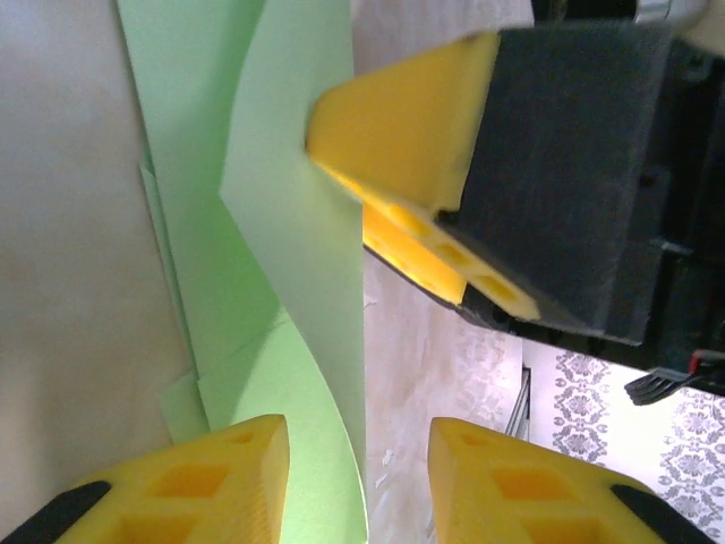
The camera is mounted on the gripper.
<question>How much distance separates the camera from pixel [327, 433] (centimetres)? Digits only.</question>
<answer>12.9</answer>
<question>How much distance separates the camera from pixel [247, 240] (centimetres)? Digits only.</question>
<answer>10.1</answer>
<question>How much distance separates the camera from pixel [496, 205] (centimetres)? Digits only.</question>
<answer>7.6</answer>
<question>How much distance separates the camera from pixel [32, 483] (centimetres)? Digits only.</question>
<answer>6.5</answer>
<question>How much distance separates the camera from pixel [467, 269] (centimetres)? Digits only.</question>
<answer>9.0</answer>
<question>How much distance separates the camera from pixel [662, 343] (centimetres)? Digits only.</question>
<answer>9.1</answer>
